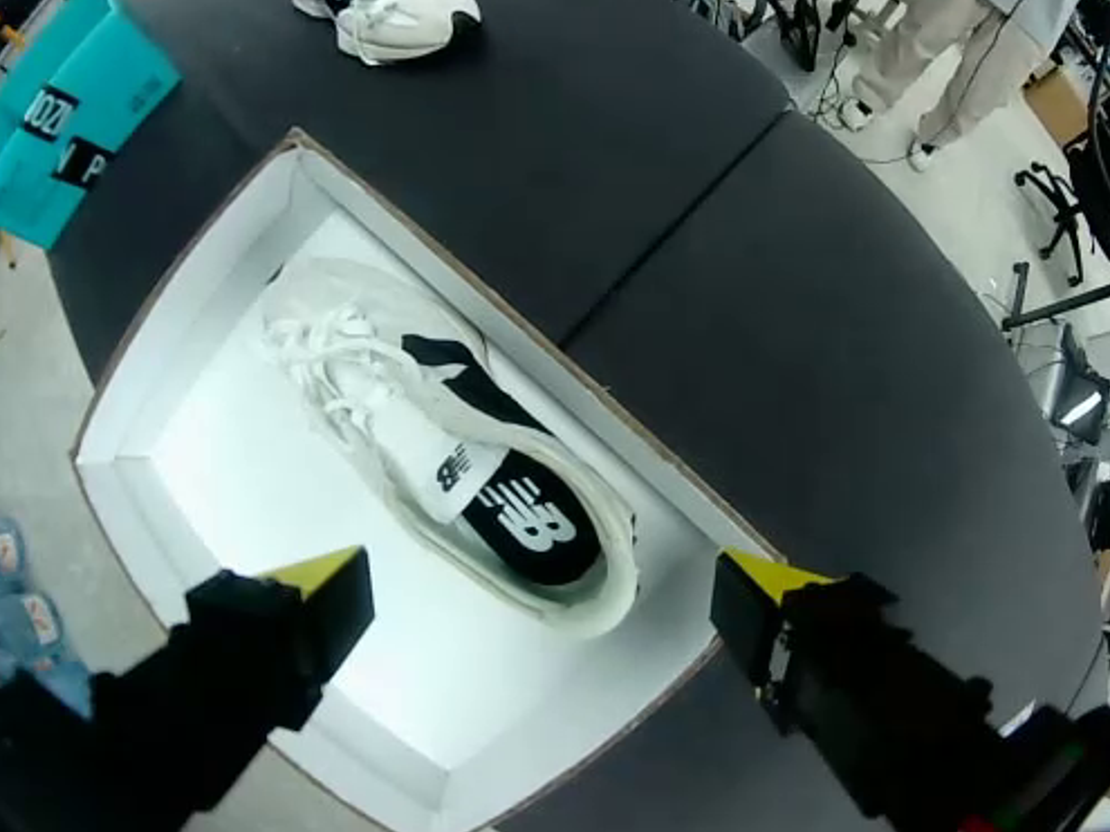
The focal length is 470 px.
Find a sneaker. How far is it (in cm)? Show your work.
Pixel: (384, 366)
Endpoints: (386, 504), (508, 395)
Size in pixels = √((508 − 386)² + (504 − 395)²) = 164 px
True size ≈ 8.3 cm
Distance = focal length × true size / size in pixels = 470 × 8.3 / 164 = 23.8 cm
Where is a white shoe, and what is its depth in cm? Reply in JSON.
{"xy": [853, 111], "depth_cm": 112.2}
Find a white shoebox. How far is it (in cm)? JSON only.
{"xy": [460, 709], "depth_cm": 28.9}
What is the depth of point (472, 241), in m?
0.33
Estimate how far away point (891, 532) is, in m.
0.30
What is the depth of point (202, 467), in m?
0.31
